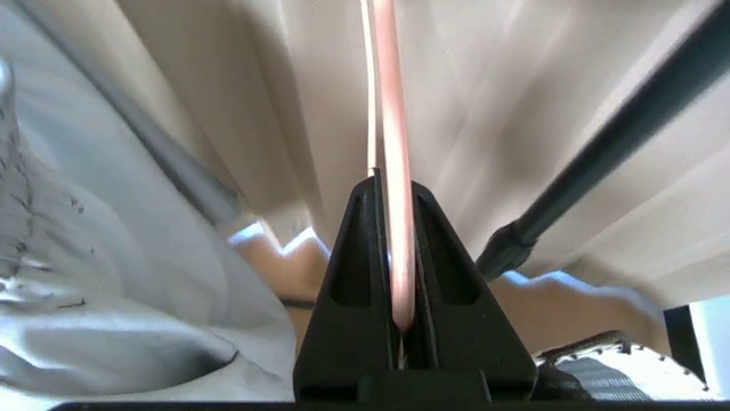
**Estimate the distance from the camera to the spot at column 513, row 74.
A: 16.9 inches
B: 36.2 inches**
A

**What's the extra depth of the spot at column 477, row 202 beyond the spot at column 658, row 46?
A: 20.7 inches
B: 14.0 inches**
B

**Can you tell how far the spot at column 330, row 139 is from the camera?
A: 22.8 inches
B: 14.0 inches**
A

